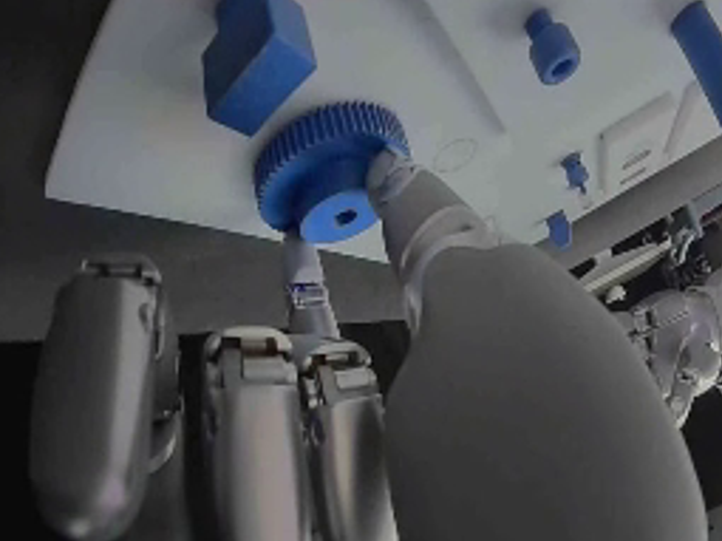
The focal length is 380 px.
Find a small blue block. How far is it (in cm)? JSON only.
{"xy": [259, 55], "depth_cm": 6.0}
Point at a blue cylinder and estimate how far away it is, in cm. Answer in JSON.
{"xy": [697, 35], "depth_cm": 9.7}
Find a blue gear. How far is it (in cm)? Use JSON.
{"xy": [310, 177], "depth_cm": 12.3}
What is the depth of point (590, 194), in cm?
30.2
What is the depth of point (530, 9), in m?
0.089
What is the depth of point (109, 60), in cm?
7.0
